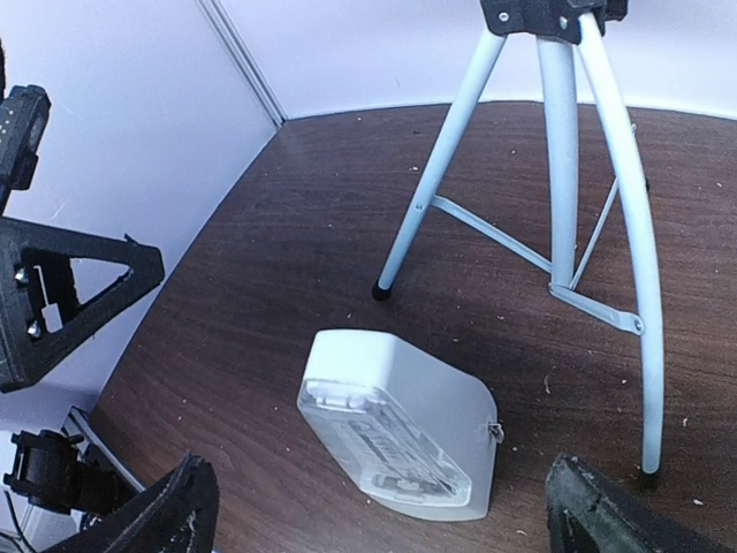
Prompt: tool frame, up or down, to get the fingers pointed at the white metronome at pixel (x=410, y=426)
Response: Down.

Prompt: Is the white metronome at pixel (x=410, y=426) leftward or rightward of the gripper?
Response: right

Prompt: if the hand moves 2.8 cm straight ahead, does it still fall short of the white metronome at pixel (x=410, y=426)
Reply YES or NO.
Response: YES.

